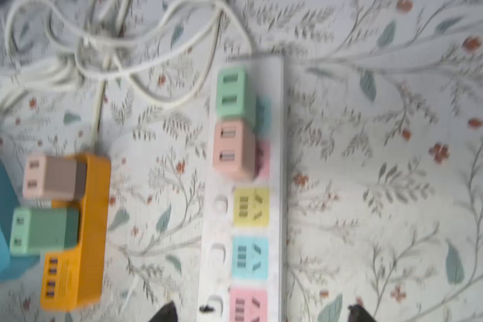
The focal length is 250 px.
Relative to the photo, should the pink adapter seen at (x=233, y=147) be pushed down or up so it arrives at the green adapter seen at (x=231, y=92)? Up.
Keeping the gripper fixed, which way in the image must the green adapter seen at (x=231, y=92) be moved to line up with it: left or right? Right.
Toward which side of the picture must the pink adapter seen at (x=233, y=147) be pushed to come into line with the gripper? Right.
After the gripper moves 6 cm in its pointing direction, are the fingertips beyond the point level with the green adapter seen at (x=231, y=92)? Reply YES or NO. NO.
